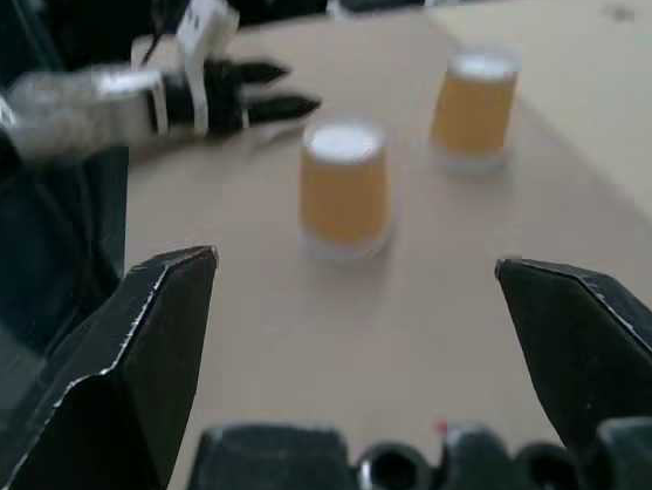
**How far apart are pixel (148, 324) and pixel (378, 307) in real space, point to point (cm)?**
About 27.4 cm.

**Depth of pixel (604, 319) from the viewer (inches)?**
About 2.7 in.

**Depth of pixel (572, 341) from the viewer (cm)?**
About 7.6 cm.

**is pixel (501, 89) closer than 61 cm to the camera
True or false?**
True.

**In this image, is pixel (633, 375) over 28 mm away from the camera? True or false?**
True.

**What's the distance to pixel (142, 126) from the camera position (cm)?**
About 43.2 cm.

